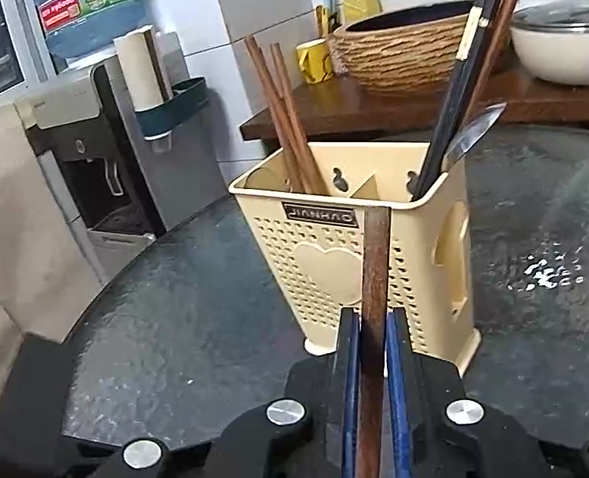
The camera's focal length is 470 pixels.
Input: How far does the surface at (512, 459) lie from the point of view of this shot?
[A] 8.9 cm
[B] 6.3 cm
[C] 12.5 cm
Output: B
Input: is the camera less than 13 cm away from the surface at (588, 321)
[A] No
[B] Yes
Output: A
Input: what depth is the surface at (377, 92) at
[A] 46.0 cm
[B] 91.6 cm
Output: B
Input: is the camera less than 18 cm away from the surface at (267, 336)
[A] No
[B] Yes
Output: A
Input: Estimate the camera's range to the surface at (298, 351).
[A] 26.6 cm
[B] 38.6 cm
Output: B
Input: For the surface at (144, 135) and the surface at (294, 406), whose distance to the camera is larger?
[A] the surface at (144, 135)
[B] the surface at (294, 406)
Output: A
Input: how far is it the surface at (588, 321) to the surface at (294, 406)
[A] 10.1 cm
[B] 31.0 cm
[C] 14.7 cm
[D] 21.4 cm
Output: B
